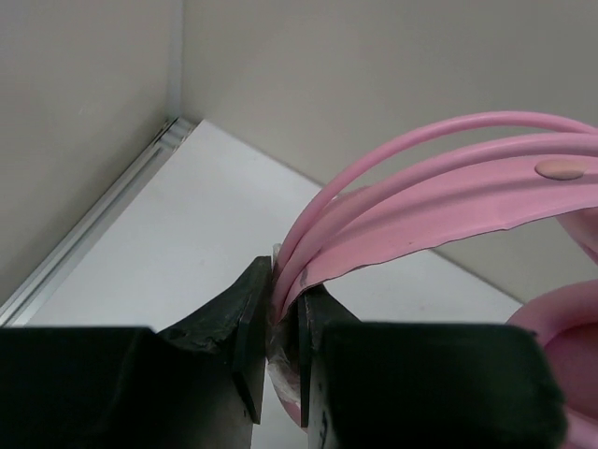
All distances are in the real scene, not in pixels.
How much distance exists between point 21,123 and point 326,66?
413mm

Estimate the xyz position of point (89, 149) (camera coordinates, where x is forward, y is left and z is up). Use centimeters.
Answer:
(54.0, 31.1, 11.7)

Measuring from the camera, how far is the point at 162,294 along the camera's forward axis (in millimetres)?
566

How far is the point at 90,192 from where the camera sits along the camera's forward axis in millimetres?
593

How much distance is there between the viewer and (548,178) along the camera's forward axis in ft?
0.33

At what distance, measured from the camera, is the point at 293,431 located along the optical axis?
0.54 metres

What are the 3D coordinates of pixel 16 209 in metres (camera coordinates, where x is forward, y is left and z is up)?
(0.454, 0.353, 0.024)

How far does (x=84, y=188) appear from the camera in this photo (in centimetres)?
57.8

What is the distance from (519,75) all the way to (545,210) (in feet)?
1.59

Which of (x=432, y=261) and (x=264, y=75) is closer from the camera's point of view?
(x=264, y=75)

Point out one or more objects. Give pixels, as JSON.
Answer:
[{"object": "ear cup", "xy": [572, 328]}]

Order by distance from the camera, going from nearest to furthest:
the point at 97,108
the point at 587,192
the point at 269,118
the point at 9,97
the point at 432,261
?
the point at 587,192
the point at 9,97
the point at 97,108
the point at 269,118
the point at 432,261

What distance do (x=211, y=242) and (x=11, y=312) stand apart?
29.3 centimetres

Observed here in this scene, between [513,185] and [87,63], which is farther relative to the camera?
[87,63]

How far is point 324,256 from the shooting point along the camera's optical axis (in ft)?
0.38

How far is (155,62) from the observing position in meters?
0.59

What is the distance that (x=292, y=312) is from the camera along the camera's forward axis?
11.7 centimetres

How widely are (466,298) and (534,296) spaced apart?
160mm
